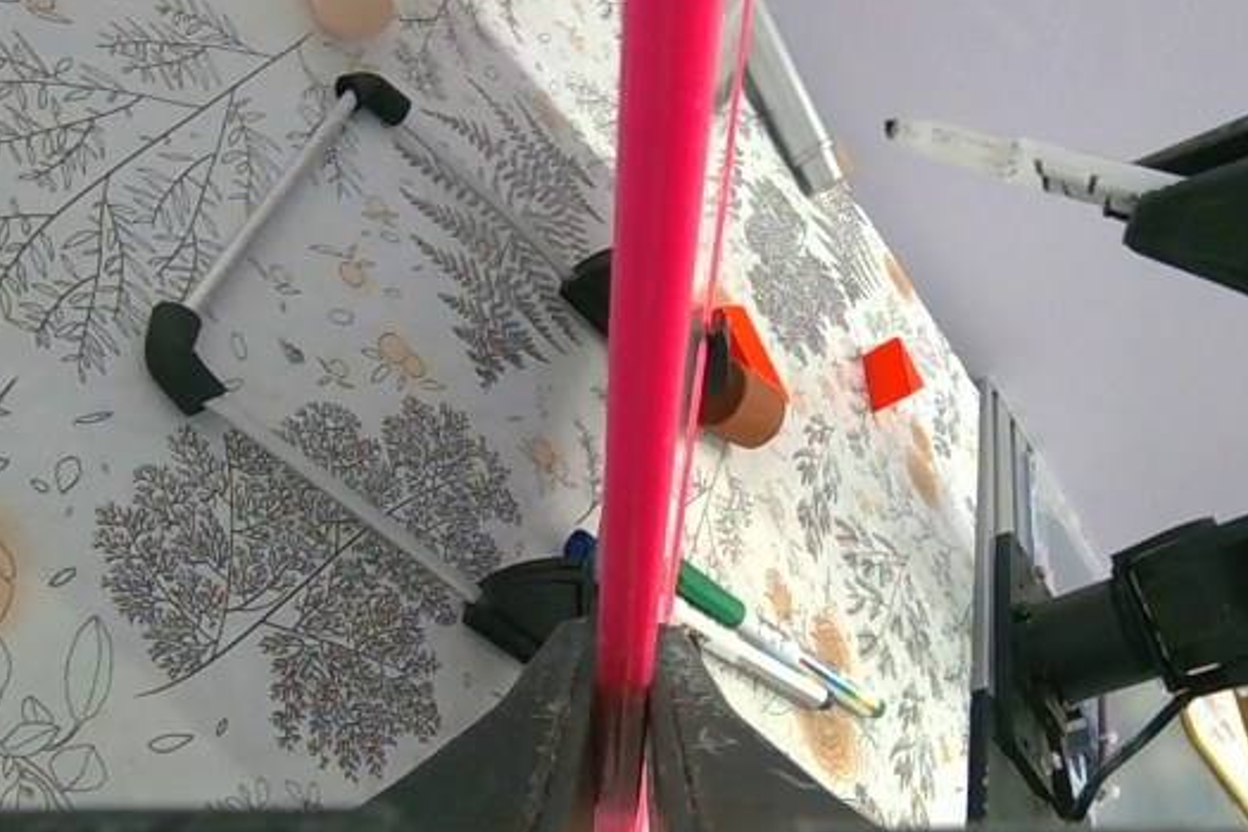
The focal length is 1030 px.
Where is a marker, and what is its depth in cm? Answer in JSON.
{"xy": [1059, 169], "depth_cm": 22.6}
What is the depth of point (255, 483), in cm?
23.4
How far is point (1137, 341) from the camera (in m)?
0.811
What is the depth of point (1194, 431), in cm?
84.0
